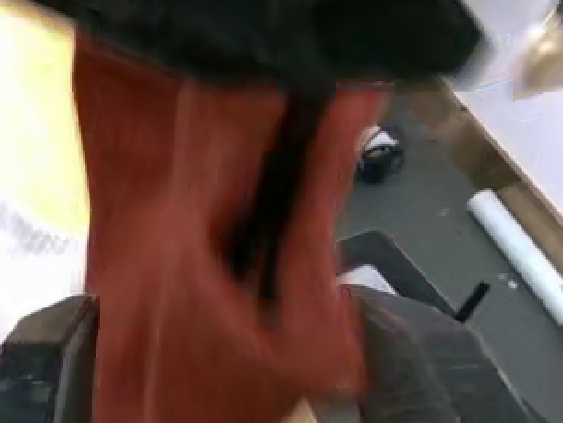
[request] please estimate depth for the point at <47, 337>
Measure in cm. A rough figure will do.
[reply] 8 cm
[request] Estimate the real-world distance between the point at <47, 337> and the point at <237, 353>. Measure in cm. A rough figure will do.
[reply] 2 cm
[request] If I'm looking through this camera, how far away is the point at <421, 357>? Measure in cm. A rough figure will do.
[reply] 8 cm
